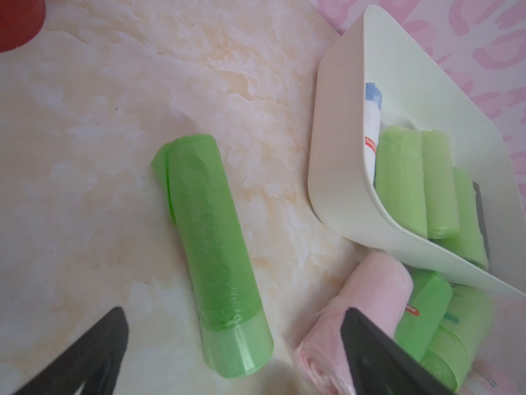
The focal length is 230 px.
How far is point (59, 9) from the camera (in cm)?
17.8
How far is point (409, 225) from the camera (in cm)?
25.1
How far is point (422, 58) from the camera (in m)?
0.309
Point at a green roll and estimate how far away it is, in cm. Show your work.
Location: (187, 164)
Edge pixels: (188, 263), (246, 247)
Size in pixels = sqrt((246 - 188)**2 + (263 - 247)**2) = 60 px
Real size ~ 4.0 cm
Depth = focal length * real size / size in pixels = 230 * 4.0 / 60 = 15.3 cm
